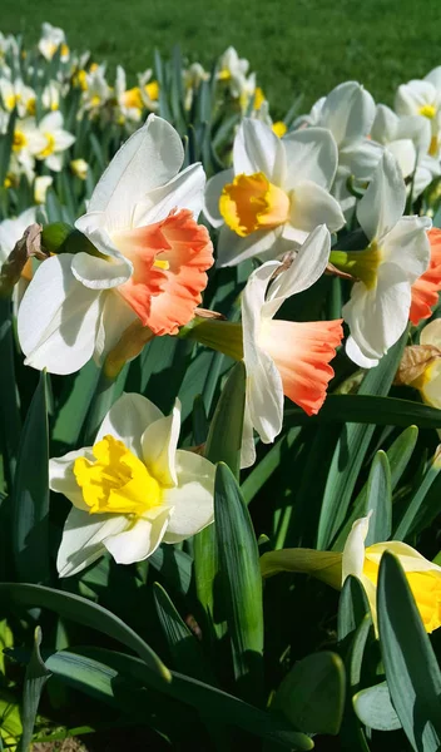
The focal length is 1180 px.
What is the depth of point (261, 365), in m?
0.44
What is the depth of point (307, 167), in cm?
61.3
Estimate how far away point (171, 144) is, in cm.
45.7
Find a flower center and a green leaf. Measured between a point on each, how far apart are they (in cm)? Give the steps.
Flower center: at (115, 480), depth: about 46.4 cm
Green leaf: at (179, 688), depth: about 46.5 cm
Offset across the image: about 8.6 cm
Depth offset = 46.5 - 46.4 = 0.1 cm
Distance = sqrt(offset across the image^2 + depth offset^2) = sqrt(8.6^2 + 0.1^2) = 8.6 cm
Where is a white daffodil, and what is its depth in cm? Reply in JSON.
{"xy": [124, 258], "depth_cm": 41.8}
